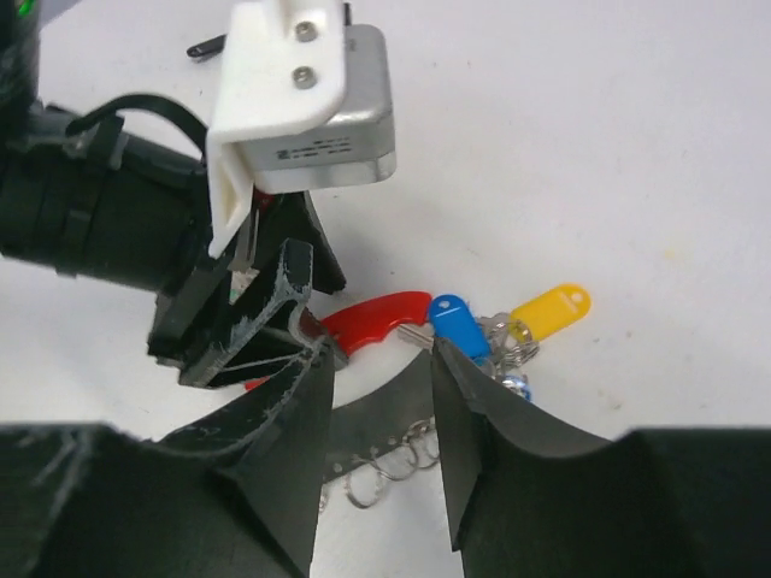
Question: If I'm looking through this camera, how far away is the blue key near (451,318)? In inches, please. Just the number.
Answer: 10.1

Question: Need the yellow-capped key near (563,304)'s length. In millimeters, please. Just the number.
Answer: 49

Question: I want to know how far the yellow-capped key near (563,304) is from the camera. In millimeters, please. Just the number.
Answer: 256

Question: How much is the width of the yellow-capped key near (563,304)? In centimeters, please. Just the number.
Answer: 2.1

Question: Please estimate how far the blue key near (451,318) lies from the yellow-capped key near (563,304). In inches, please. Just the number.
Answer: 2.4

